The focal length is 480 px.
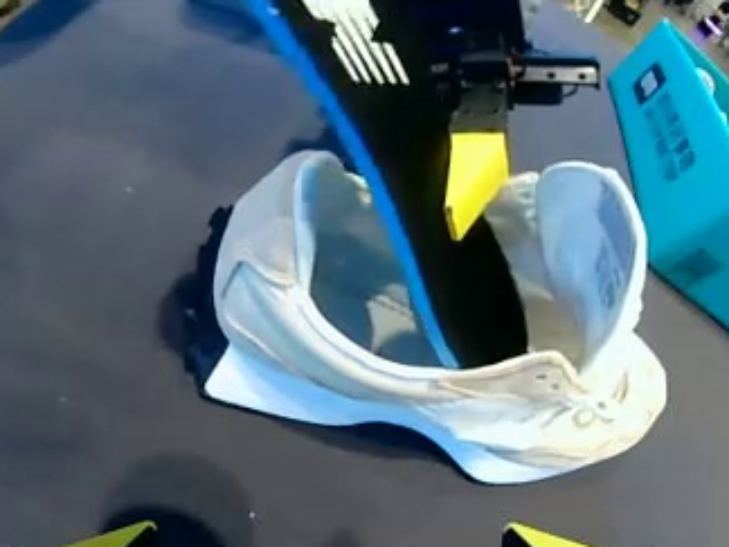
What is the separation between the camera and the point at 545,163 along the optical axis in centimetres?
41.3

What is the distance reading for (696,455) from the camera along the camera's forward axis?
1.054ft

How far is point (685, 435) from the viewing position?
32.5 centimetres

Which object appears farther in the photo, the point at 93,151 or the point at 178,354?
the point at 93,151

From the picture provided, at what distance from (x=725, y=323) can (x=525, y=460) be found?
385 mm

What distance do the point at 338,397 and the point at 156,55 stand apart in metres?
0.30

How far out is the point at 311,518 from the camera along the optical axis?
206 millimetres

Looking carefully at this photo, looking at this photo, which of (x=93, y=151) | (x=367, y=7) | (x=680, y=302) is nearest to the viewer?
(x=367, y=7)

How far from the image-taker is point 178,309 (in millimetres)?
235

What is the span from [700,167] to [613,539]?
0.34 meters

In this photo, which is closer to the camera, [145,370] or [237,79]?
[145,370]

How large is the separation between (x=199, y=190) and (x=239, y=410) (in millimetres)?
136

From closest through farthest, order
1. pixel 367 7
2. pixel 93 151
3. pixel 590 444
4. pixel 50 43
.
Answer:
pixel 367 7, pixel 590 444, pixel 93 151, pixel 50 43

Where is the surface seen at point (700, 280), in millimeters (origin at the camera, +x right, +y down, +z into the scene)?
(336, -10, 389)

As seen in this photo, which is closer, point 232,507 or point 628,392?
point 232,507

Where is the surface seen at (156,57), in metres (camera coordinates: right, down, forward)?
(-0.157, -0.178, 0.322)

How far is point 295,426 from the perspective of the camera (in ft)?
0.74

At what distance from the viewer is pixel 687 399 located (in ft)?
1.14

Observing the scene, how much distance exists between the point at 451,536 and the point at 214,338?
0.17 metres

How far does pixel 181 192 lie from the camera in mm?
270

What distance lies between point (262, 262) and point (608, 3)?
5.02 meters

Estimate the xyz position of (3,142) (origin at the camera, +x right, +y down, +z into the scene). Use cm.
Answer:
(-23.9, -10.2, 24.6)

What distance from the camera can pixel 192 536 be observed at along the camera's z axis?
18.3cm
